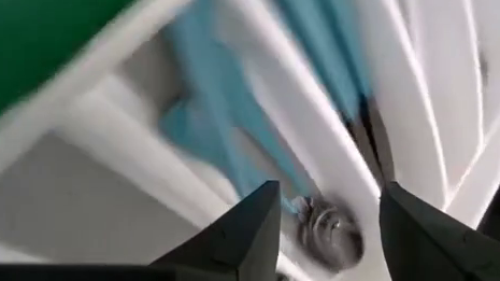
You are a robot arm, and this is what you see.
<question>Teleop check: in the wrist view, should I jog up or down to line up with the spoon at [323, 228], and how far (centimetres)?</question>
<answer>6.3 down</answer>
<question>How far ahead of the fingertips, along the gripper's axis, is the spoon at [323, 228] (centimetres)?</question>
<answer>6.9</answer>
